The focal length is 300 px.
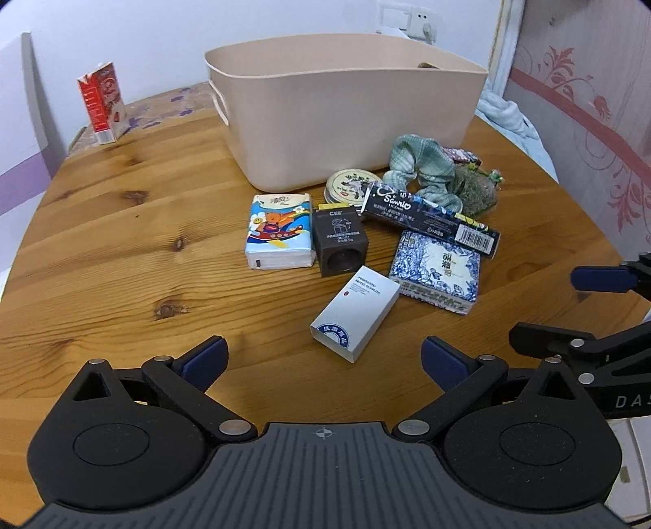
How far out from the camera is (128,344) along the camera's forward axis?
0.596ft

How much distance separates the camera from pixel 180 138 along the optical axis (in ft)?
1.183

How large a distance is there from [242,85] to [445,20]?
72.7cm

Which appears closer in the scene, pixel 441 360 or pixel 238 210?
pixel 441 360

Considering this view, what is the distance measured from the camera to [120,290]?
0.209 metres

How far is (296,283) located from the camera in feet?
0.716

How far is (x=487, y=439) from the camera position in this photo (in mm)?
51

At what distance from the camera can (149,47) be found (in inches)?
16.82

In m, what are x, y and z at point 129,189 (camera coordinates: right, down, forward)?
(-0.227, -0.091, 0.292)

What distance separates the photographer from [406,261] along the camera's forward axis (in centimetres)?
20.4

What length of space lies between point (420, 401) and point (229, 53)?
0.403 meters

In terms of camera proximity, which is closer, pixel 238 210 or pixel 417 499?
pixel 417 499

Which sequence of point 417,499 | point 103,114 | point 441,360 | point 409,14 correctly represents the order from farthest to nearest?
point 409,14
point 103,114
point 441,360
point 417,499

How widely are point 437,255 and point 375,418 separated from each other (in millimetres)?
119

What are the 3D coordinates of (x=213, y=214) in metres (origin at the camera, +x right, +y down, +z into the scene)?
(-0.102, -0.049, 0.263)

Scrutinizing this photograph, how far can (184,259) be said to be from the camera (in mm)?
230

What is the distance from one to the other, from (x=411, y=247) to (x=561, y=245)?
19.7 cm

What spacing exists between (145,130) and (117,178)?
139 millimetres

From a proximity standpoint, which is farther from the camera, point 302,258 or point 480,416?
point 302,258

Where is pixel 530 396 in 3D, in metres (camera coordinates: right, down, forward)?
(0.056, 0.035, 0.063)

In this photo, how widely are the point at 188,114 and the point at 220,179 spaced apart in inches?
9.02

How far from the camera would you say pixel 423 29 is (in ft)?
1.829

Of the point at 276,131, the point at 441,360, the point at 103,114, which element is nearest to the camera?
the point at 441,360
